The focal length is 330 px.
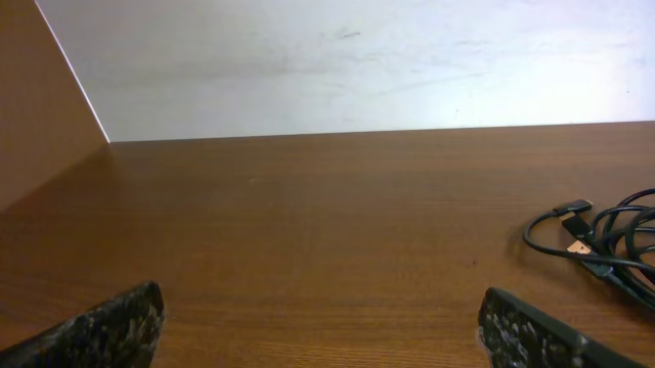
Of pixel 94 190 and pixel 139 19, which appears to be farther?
pixel 139 19

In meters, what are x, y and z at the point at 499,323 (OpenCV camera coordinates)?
(0.044, 0.036, 0.085)

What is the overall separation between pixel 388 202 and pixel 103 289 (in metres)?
0.34

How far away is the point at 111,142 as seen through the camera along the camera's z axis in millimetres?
714

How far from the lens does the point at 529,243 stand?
1.108 feet

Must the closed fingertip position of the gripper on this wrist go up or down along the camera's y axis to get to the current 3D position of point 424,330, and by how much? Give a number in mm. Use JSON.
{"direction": "down", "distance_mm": 86}

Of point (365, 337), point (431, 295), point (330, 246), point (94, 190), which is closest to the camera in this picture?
point (365, 337)

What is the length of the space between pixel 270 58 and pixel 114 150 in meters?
0.38

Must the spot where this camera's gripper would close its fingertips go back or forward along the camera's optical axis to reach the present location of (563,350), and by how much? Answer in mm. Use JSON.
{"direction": "back", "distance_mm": 32}

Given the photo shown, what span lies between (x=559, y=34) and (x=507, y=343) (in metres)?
0.59

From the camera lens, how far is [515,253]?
33.5cm

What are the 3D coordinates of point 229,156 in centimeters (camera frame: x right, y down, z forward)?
(-17.6, -5.0, 59.3)

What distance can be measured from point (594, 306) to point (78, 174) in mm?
756

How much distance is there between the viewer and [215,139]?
671 mm

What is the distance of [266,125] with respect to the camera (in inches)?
25.59

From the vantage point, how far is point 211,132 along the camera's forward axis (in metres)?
0.67

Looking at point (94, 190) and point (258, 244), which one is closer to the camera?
point (258, 244)

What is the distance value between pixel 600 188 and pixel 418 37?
0.34m

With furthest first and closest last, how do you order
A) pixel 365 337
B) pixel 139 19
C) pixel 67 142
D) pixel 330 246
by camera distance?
pixel 67 142 > pixel 139 19 > pixel 330 246 > pixel 365 337

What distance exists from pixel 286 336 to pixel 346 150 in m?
0.35

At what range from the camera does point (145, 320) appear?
86mm

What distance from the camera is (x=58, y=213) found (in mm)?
486

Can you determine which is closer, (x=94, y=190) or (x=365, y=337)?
(x=365, y=337)

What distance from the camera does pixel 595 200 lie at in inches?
15.46

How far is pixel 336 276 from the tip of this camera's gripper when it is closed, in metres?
0.24

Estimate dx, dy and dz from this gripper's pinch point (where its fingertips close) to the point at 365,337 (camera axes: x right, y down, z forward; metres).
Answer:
(0.032, 0.091, 0.176)

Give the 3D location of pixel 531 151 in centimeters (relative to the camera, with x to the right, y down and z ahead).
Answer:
(31.3, -5.1, 50.9)
